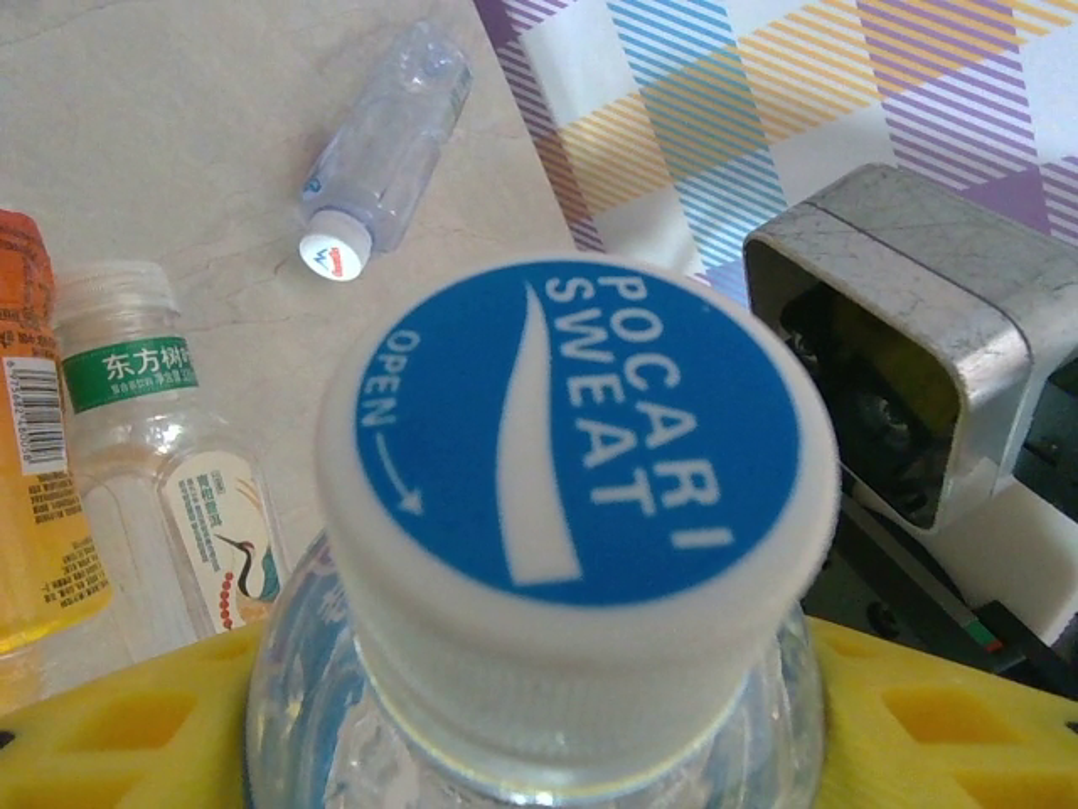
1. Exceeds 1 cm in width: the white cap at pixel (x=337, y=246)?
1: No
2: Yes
2
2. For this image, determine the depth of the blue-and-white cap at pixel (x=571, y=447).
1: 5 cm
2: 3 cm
1
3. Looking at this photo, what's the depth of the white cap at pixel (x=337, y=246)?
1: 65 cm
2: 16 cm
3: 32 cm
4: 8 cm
3
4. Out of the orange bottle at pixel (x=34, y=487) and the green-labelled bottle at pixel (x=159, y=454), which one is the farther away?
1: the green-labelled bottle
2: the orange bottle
1
